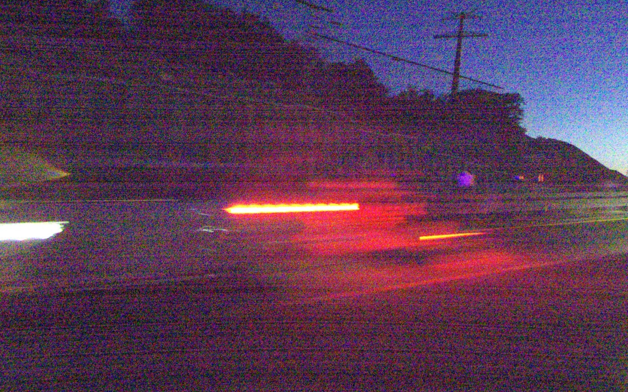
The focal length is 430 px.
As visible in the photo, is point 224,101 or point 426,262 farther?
point 224,101

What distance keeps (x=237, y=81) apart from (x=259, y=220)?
72339 mm

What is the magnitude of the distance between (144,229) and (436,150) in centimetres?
7953

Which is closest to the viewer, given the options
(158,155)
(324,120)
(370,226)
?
(370,226)

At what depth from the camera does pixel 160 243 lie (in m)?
4.82

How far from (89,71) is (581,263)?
5151 cm

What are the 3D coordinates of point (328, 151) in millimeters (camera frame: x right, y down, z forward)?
(2136, -6347, 62769)

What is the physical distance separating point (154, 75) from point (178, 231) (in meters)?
60.1

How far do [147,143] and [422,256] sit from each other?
1828 inches

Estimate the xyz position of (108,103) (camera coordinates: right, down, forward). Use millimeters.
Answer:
(-22668, -9783, 46172)

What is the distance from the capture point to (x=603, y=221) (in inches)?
585

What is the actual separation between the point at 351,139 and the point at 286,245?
61078 millimetres

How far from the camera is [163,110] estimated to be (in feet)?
164

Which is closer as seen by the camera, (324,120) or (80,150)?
(80,150)

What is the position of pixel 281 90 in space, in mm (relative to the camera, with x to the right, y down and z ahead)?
(-6100, -18738, 78427)

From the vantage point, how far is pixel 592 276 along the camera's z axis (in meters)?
6.64

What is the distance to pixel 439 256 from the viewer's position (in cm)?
801

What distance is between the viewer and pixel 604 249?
8.95 meters

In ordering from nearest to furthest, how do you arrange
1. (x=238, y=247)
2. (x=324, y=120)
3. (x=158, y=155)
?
(x=238, y=247), (x=158, y=155), (x=324, y=120)

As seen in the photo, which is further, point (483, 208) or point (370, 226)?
point (483, 208)

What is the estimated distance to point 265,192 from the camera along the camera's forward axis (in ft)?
18.3

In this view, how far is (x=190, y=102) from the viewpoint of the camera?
51.9 metres

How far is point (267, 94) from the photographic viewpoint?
75.9 m
